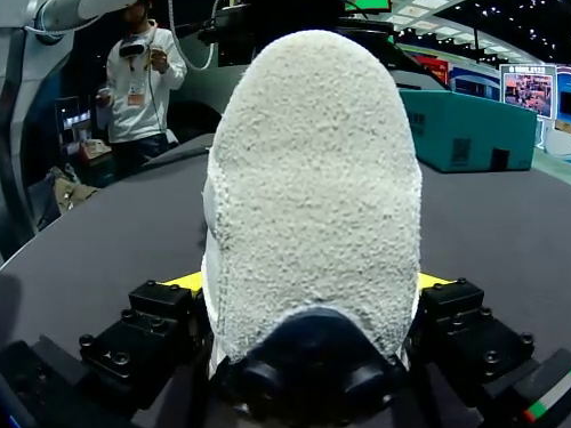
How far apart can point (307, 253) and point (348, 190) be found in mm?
20

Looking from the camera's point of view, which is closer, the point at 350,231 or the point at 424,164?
the point at 350,231

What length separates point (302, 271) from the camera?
2.49 inches

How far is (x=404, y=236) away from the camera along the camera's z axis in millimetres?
64

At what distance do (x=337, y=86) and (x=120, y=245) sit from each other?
239mm

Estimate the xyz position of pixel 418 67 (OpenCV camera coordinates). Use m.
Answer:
(1.531, -1.666, 2.118)

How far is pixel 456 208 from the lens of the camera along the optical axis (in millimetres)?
229

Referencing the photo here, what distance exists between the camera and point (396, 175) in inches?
2.49

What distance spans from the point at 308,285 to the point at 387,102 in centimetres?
5.7

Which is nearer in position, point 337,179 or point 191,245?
point 337,179

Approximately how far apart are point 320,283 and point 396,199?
0.104 feet

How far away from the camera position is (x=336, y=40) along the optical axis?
0.192 ft

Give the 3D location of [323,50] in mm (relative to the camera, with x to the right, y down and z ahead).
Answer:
(10, -47, 58)

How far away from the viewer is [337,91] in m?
0.060

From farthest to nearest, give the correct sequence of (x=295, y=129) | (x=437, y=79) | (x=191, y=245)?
1. (x=437, y=79)
2. (x=191, y=245)
3. (x=295, y=129)

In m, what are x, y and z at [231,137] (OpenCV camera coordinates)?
(-0.016, -0.021, 0.065)

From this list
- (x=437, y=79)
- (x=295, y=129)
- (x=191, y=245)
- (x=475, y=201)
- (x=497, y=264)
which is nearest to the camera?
(x=295, y=129)

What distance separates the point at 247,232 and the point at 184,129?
9.185 feet

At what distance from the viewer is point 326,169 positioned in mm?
63

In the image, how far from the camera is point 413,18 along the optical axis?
399.9cm

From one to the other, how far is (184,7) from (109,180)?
8.422 feet

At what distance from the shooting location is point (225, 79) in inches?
88.11

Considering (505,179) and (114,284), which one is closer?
(114,284)
